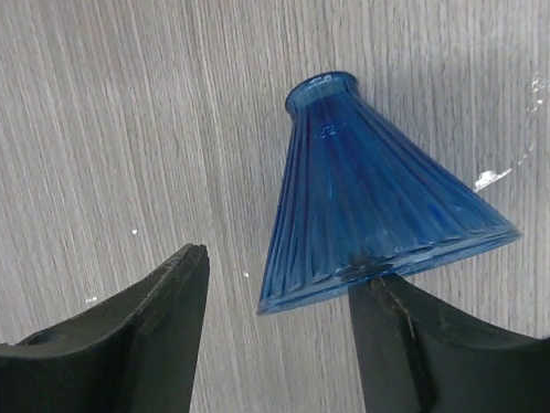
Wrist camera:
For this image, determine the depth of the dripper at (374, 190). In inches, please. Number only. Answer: 5.6
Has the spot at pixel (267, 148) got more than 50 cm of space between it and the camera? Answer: no
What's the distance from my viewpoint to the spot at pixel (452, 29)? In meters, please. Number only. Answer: 0.164
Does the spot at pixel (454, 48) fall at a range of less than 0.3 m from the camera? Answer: yes
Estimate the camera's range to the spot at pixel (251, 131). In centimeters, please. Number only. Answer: 20.8
